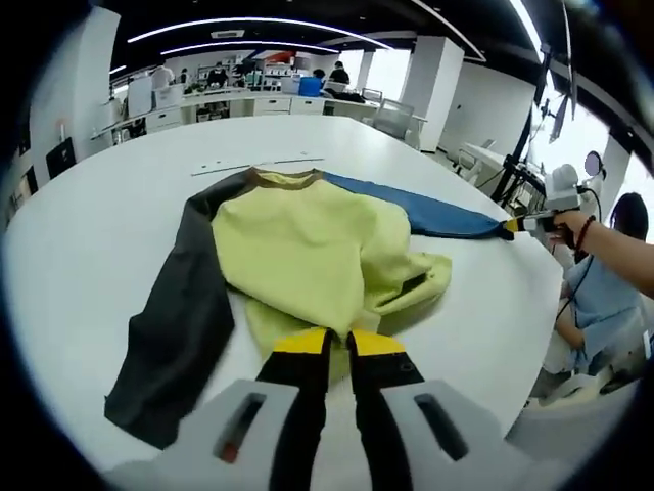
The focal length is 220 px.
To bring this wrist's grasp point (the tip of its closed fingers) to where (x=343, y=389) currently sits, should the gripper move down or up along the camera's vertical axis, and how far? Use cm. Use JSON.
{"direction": "down", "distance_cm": 6.3}

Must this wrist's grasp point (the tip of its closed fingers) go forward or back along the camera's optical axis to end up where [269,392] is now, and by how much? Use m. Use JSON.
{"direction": "back", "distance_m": 0.066}

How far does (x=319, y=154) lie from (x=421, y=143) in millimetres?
4028

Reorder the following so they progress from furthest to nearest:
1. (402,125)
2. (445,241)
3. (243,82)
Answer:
(243,82) → (402,125) → (445,241)

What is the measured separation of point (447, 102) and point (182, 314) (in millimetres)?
4807

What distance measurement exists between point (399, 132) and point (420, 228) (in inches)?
101.77

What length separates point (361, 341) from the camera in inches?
3.96

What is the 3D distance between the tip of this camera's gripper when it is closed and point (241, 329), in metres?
0.095

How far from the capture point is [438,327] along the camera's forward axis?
196 millimetres

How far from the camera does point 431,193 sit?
435 mm

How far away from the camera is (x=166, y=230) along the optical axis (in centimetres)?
23.2

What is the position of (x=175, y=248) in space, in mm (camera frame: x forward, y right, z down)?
(189, -176, 6)

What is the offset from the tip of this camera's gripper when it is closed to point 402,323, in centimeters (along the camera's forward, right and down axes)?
(7.3, 6.8, 3.0)

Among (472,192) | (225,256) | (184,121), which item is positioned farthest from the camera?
(184,121)

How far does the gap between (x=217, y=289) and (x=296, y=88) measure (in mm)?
2740

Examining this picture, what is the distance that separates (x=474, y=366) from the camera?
0.160 meters

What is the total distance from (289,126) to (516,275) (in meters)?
0.783

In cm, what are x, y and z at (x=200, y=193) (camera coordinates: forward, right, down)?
(25.0, -18.6, -6.7)

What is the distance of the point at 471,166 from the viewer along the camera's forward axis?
2.328 metres

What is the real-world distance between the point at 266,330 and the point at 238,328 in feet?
0.103

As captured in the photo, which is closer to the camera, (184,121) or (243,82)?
(184,121)

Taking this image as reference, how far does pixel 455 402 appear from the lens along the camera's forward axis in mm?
47

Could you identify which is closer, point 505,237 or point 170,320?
point 170,320

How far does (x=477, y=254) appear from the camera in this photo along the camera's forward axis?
11.97 inches

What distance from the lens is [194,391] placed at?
4.33 inches

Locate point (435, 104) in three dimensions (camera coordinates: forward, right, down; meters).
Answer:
(3.175, 1.884, -2.602)

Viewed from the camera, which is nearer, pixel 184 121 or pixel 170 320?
pixel 170 320
